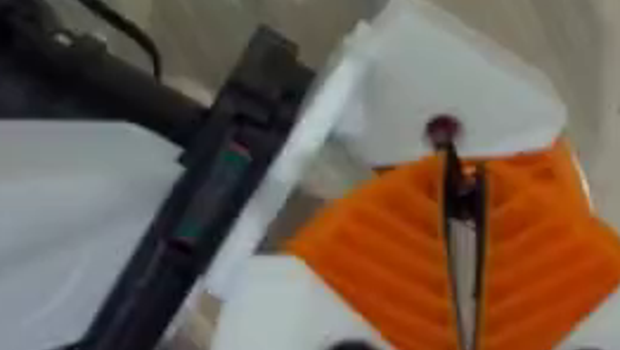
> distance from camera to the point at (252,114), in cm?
approximately 20.8 centimeters
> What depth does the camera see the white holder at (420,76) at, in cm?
approximately 21.0 centimeters
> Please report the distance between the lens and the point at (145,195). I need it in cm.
approximately 20.9 centimeters
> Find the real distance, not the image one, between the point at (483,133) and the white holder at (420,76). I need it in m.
approximately 0.024 meters
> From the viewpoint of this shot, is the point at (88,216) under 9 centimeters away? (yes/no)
no
